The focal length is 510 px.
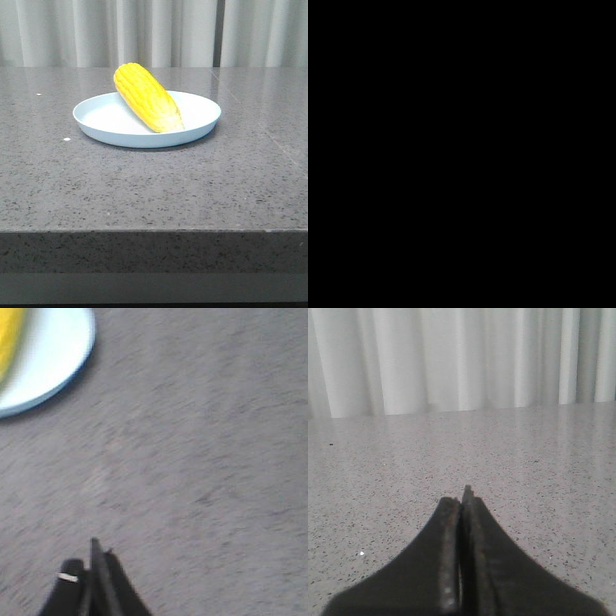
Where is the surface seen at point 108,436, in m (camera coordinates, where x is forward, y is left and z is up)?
(0.398, 0.035, 0.020)

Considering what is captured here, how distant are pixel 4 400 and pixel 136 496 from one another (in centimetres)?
13.3

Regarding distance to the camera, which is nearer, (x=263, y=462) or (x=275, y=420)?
(x=263, y=462)

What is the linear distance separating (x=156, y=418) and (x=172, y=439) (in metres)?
0.023

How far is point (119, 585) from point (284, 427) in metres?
0.349

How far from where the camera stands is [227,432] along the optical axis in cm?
41.6

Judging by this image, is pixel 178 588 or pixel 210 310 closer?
pixel 178 588

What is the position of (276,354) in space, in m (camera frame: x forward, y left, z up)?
(0.478, -0.107, 0.096)

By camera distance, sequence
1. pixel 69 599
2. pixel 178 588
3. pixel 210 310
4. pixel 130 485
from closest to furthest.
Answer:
pixel 69 599 < pixel 178 588 < pixel 130 485 < pixel 210 310

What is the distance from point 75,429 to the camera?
1.304 feet

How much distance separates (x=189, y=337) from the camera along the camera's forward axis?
47.9cm

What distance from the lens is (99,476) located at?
0.375m

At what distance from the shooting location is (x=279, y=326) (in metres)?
0.502

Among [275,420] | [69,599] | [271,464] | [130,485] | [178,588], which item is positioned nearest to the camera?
[69,599]

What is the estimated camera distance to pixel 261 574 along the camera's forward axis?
34.7 cm

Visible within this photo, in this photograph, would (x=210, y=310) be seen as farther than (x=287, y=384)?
Yes

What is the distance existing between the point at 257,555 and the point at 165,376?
0.567 ft

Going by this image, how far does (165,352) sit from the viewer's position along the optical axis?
0.463 meters

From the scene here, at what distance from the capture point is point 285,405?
1.445 feet

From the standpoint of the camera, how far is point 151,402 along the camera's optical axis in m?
0.425

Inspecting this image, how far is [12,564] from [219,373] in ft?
0.795

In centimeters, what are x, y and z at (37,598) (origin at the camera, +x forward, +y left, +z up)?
(31.4, 7.2, -8.5)

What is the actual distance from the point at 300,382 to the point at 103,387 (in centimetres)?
16.7
